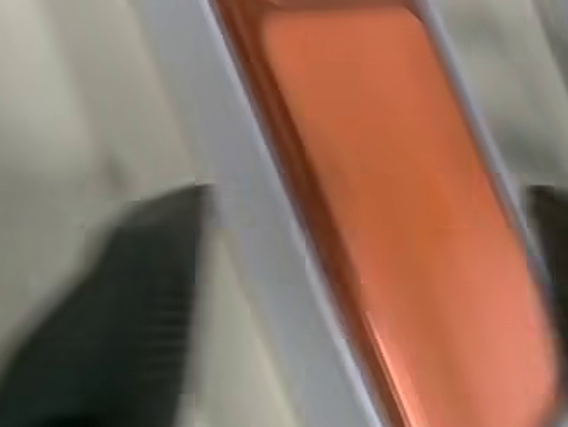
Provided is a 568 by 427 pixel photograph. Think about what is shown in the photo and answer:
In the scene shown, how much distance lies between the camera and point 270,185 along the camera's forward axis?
133mm

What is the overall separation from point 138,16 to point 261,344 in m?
0.075

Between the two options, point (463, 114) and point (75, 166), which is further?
point (463, 114)

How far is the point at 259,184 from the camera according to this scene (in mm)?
135

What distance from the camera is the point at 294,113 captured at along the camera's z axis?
138 mm

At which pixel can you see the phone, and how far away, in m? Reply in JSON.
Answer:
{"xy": [392, 199], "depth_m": 0.154}

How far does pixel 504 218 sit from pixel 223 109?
0.304ft

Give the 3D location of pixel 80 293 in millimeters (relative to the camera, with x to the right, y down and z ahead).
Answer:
(-22, 8, 76)

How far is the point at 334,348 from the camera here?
0.438 ft

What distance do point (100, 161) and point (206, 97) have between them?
0.025 m

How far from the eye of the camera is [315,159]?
0.454ft

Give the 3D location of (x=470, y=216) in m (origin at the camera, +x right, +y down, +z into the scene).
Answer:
(0.048, 0.001, 0.176)

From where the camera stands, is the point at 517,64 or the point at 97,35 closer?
the point at 97,35

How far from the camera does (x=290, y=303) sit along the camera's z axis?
0.138 metres

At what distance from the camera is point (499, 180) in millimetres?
194

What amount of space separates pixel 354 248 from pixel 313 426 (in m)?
0.038

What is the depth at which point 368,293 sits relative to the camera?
137mm

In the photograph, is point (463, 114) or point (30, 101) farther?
point (463, 114)
